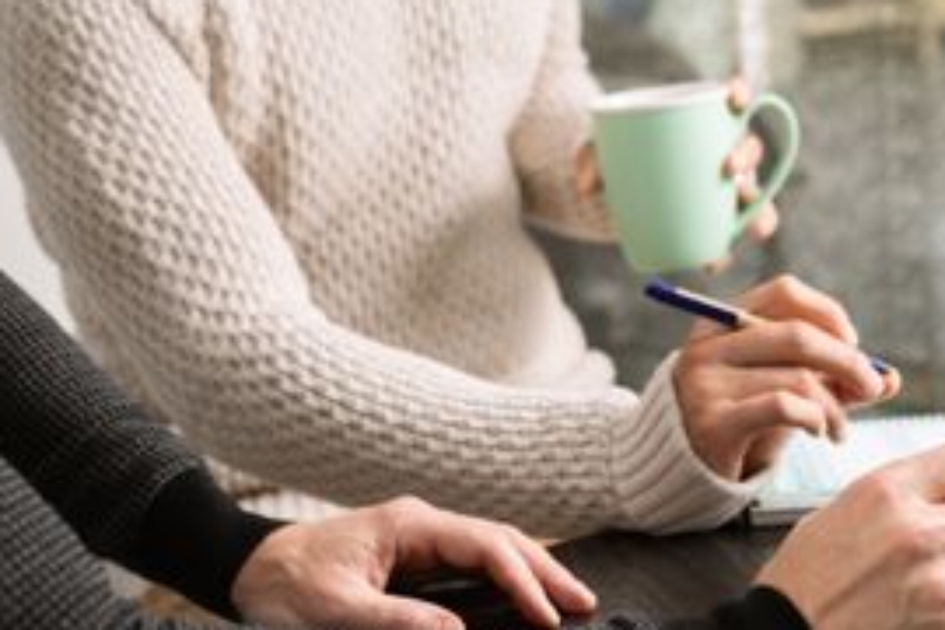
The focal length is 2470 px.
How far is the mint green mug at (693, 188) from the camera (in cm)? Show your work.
Opposite edges: (590, 145), (801, 145)
Physical size ≈ 13.7 cm
Apparent size = 801 − 590 = 211 px
Distance from the camera = focal length × physical size / apparent size = 2470 × 13.7 / 211 = 160.4 cm
